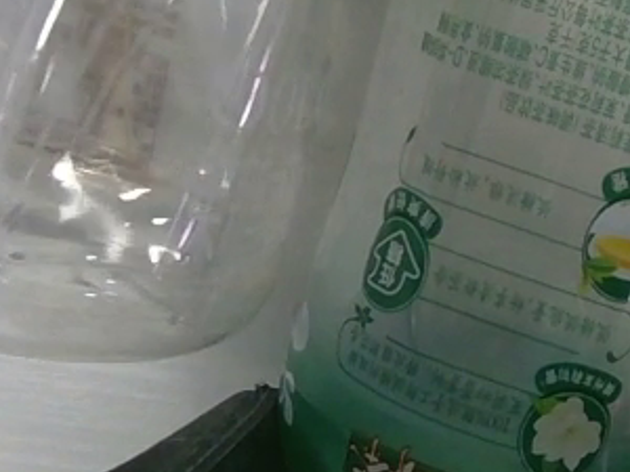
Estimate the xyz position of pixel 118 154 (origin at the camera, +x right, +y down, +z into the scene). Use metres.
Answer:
(-0.034, -0.014, 0.176)

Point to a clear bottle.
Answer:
[26, 72]

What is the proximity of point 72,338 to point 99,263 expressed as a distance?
1.6 cm

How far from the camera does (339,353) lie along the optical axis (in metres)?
0.124

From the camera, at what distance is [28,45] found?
0.563 ft

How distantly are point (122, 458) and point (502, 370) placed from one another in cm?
10.2

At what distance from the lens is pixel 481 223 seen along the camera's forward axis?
0.113 metres

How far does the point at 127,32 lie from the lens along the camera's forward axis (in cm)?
17.1

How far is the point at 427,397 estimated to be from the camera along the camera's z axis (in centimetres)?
11.8

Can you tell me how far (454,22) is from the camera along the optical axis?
113mm

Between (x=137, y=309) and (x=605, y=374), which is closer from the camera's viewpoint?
(x=605, y=374)

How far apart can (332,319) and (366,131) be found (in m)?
0.026

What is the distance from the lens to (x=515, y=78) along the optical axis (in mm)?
110

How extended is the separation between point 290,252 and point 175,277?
2.2 centimetres

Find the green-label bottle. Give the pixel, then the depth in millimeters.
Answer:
[530, 219], 111 millimeters

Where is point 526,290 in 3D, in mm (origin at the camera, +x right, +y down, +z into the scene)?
(27, 7, 112)

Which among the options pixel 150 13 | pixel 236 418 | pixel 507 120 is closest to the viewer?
pixel 507 120

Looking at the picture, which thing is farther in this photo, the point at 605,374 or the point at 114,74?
the point at 114,74

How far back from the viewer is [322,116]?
0.564 feet
